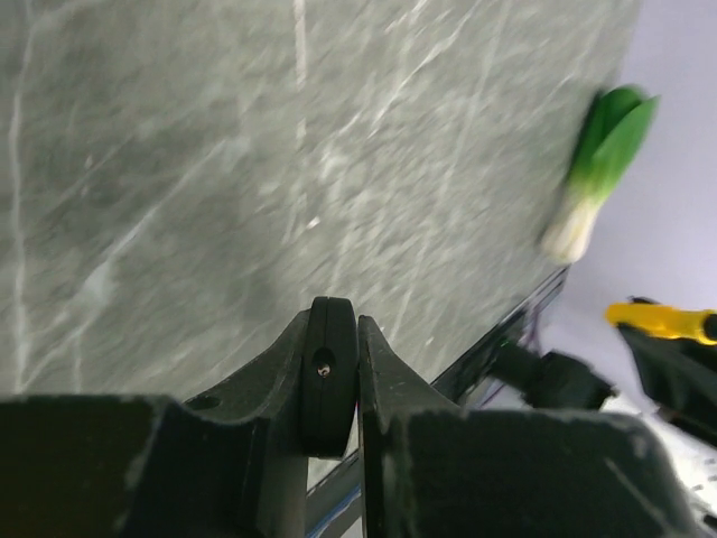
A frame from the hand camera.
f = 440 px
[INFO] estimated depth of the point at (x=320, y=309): 11.6 cm
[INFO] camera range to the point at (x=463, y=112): 34.3 cm
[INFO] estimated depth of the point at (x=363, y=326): 12.9 cm
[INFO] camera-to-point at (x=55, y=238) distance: 16.2 cm
